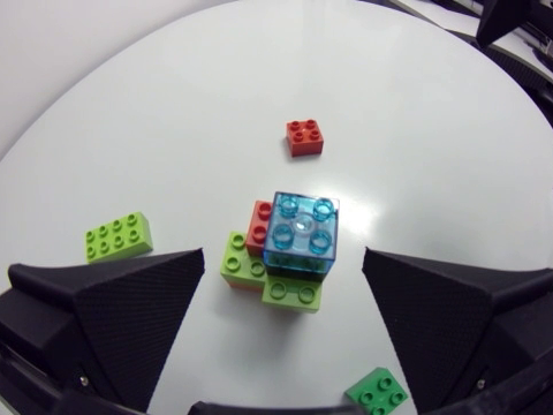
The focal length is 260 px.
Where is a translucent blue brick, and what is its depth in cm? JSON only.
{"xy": [300, 247], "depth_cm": 11.0}
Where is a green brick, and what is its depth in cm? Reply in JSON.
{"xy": [289, 293], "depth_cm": 13.4}
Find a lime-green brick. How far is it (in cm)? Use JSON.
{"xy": [118, 241], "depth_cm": 18.6}
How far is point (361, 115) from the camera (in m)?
0.30
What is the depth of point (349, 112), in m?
0.30
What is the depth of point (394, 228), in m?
0.22
